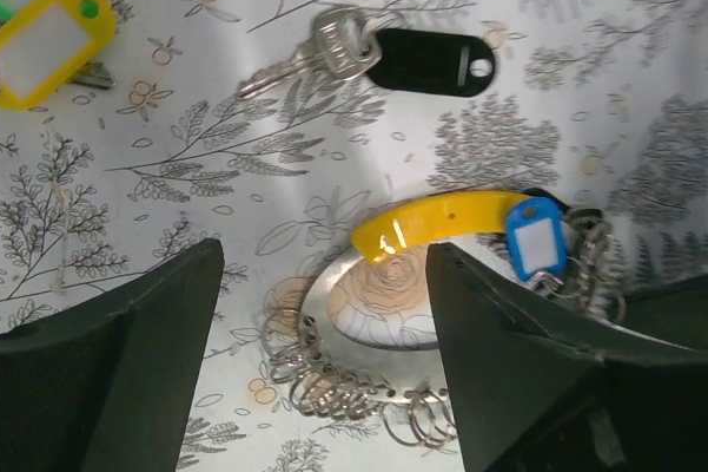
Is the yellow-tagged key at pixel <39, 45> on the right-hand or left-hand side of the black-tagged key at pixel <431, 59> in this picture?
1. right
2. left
2
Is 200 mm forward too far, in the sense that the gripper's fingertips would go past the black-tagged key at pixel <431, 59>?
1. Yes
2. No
1
